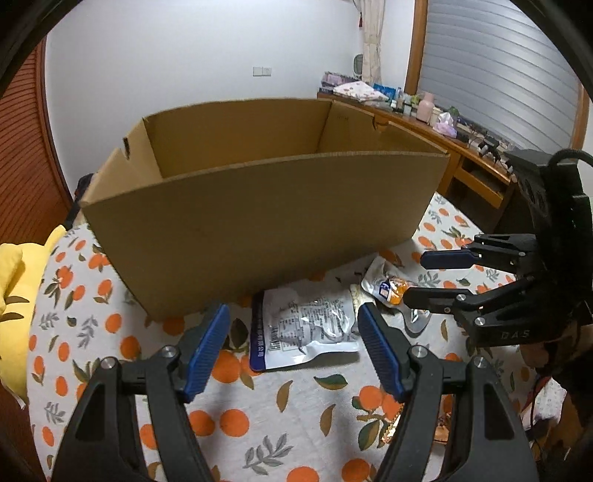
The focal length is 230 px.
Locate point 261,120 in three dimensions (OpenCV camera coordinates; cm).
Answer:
(-5.1, -19.1, 30.6)

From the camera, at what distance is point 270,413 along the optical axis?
0.125 m

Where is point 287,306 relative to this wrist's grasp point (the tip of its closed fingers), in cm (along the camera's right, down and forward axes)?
(-0.5, 1.2, 4.4)

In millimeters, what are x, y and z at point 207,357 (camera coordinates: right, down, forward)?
(-37, 47, 83)

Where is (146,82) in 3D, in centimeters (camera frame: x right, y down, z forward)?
(-116.0, -128.5, 114.4)

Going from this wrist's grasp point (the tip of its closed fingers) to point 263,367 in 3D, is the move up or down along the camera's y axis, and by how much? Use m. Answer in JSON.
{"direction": "down", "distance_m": 0.052}

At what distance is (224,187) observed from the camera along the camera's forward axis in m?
0.109

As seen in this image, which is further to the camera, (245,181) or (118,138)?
(118,138)

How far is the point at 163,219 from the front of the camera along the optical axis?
105 millimetres

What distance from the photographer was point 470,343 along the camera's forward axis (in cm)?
16.5

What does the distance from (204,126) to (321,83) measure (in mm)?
2183

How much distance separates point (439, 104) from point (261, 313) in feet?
6.591

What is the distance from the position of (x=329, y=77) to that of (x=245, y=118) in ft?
6.685

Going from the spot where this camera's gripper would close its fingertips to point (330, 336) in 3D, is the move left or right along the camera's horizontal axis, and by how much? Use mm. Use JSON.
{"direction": "right", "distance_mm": 26}

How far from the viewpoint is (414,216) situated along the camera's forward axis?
0.758 ft

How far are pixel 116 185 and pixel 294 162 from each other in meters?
0.129

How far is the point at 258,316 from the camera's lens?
177mm

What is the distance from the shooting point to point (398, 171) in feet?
0.530

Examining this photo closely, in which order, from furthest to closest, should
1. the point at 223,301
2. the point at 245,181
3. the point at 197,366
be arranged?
the point at 223,301, the point at 245,181, the point at 197,366

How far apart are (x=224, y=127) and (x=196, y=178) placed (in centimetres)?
24.2

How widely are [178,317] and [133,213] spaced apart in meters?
0.111

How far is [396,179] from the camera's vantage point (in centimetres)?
16.8

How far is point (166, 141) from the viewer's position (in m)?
0.260

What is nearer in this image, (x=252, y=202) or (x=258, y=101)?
(x=252, y=202)

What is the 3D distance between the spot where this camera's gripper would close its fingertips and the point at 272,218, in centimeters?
5.4

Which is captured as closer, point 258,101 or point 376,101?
point 258,101

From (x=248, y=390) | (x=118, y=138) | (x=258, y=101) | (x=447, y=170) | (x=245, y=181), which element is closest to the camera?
(x=245, y=181)
